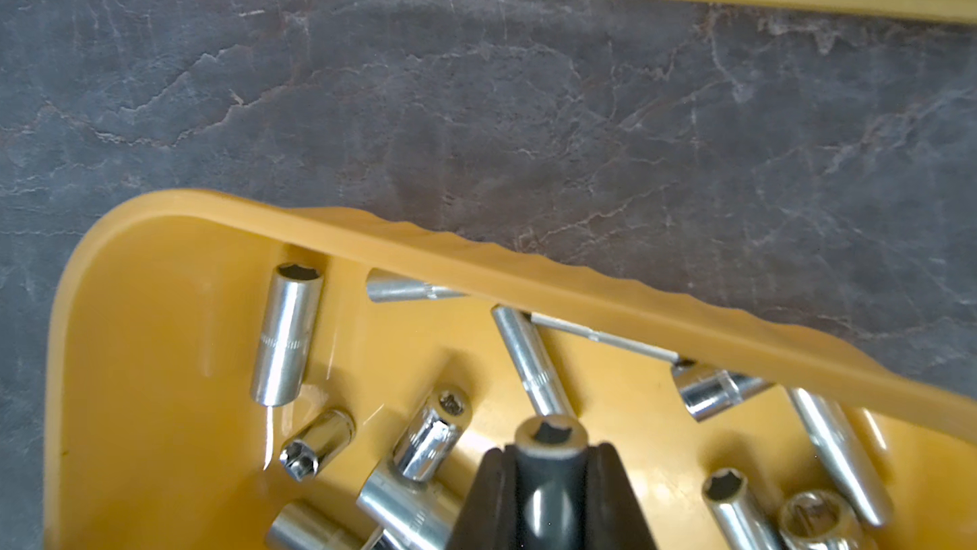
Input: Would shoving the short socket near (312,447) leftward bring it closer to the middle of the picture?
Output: no
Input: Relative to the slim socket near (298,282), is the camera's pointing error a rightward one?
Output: yes
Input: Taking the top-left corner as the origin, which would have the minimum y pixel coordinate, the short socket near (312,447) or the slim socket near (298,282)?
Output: the slim socket
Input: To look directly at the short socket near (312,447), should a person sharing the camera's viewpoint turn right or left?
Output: left
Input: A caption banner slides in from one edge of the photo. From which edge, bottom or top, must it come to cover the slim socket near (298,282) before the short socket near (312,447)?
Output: top
